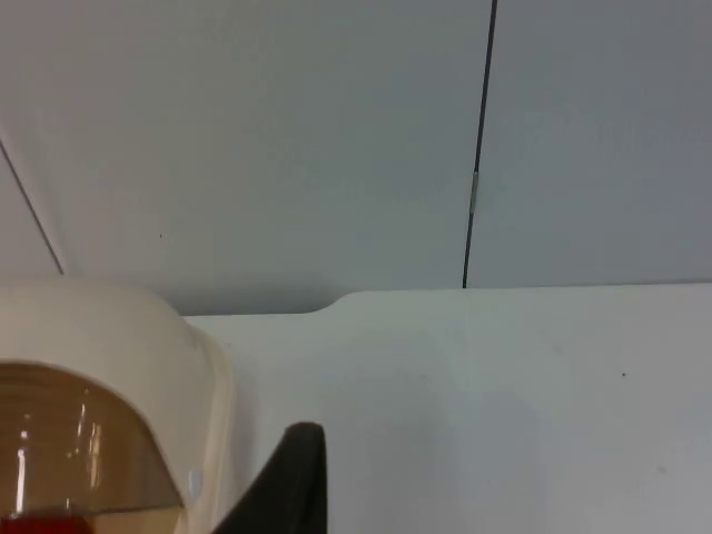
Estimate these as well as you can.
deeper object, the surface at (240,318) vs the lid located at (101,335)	The surface at (240,318).
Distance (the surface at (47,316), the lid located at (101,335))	0.026 metres.
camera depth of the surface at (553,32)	0.487 metres.
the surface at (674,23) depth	0.483 metres.
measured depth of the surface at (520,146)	0.561 metres.
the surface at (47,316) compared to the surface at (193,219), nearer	The surface at (47,316).
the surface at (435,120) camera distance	0.544 metres.
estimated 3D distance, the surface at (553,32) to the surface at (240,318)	0.388 metres.
